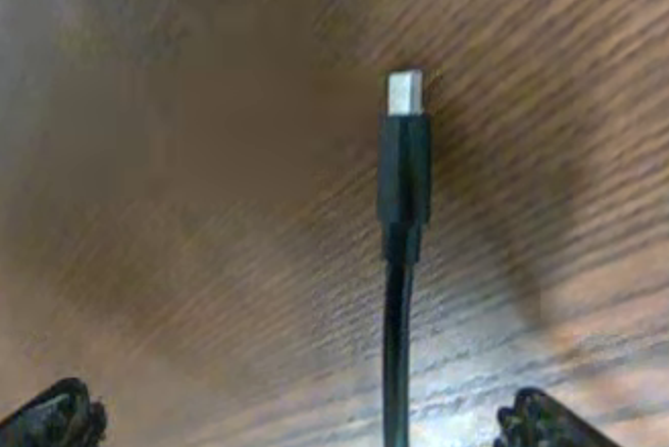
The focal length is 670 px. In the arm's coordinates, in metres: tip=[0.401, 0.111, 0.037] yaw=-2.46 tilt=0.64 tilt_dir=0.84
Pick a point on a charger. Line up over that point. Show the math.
Charger: pixel (396, 317)
Going straight down, the gripper lands at: (449, 259)
Error right in the image ≈ -0.005 m
Error up in the image ≈ -0.011 m
Image right, in the arm's axes = (cos(yaw), sin(yaw)) = (cos(-2.46), sin(-2.46)) = (-0.777, -0.630)
Image up, in the arm's axes = (-sin(yaw), cos(yaw)) = (0.630, -0.777)
Move = error right × image right + error up × image up = -0.005 × (-0.777, -0.630) + (-0.011) × (0.630, -0.777) = (-0.003, 0.012) m
Target = tip + move = (0.401, 0.111) + (-0.003, 0.012) = (0.398, 0.123) m
Length of the move = √((-0.003)² + 0.012²) = 0.012 m
Lined up to begin with (within 0.02 m)? 0.012 < 0.02, so yes
